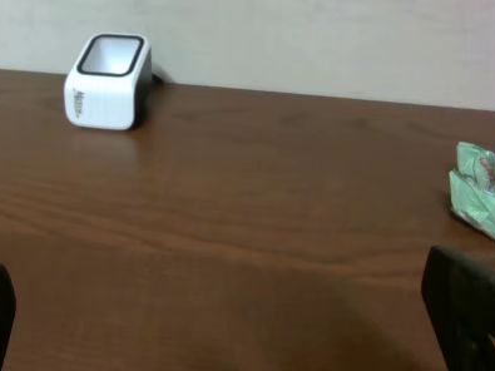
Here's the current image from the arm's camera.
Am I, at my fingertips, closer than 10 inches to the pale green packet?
no

